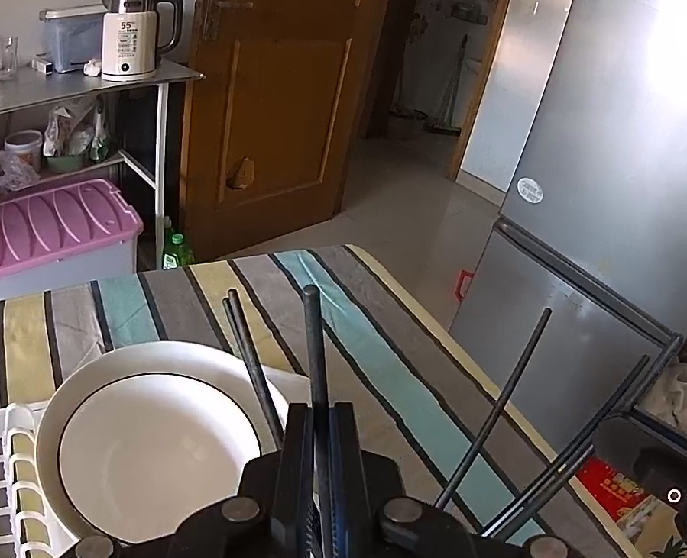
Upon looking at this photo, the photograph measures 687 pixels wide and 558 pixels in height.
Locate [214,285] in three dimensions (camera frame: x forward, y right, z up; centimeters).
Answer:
(47.7, -13.4, -0.6)

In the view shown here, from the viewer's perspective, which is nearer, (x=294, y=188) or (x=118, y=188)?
(x=118, y=188)

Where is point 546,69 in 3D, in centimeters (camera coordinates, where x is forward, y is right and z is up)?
(227.7, 114.5, 117.6)

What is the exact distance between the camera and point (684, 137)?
0.637 metres

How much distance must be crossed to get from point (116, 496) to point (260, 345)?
0.214m

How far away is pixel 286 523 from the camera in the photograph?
2.93 inches

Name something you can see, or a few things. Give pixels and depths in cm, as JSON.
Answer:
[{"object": "white bowl", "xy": [147, 449], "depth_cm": 25.7}]

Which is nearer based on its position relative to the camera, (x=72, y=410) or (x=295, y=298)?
(x=72, y=410)

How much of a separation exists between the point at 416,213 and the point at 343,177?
554mm

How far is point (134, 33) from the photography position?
3.092 feet

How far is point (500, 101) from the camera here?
2.568 metres

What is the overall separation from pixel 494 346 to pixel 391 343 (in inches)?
26.67

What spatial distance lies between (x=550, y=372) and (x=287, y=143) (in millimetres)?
1196

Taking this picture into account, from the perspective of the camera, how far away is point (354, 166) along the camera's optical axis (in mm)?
2740

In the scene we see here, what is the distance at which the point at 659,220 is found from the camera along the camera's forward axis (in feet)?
2.354

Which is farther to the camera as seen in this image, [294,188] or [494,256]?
[294,188]

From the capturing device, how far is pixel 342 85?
1694 millimetres

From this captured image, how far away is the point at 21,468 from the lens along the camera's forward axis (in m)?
0.249
